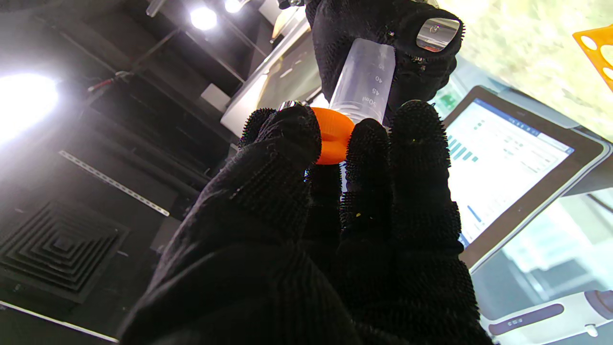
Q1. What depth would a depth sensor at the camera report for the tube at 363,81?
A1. 13 cm

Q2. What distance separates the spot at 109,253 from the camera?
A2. 189 cm

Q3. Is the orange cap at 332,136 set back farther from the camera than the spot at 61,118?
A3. No

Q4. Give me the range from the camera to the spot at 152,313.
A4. 5 cm

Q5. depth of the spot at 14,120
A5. 215 cm

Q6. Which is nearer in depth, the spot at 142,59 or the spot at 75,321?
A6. The spot at 75,321

